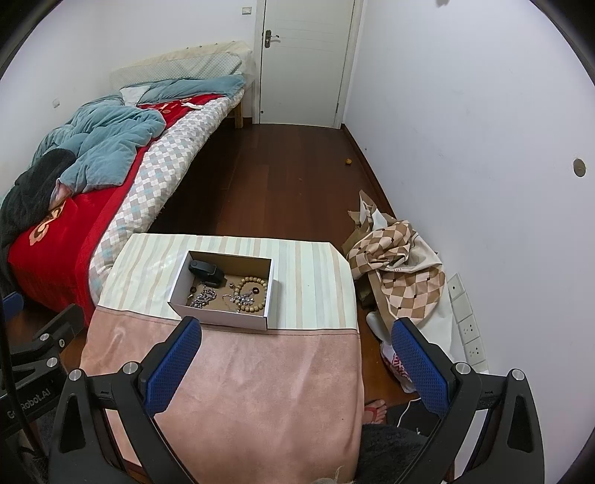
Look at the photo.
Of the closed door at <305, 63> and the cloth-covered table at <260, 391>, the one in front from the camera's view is the cloth-covered table.
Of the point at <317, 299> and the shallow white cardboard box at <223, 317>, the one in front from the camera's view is the shallow white cardboard box at <223, 317>.
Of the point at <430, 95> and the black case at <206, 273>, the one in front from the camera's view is the black case at <206, 273>.
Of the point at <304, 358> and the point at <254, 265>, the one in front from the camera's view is the point at <304, 358>.
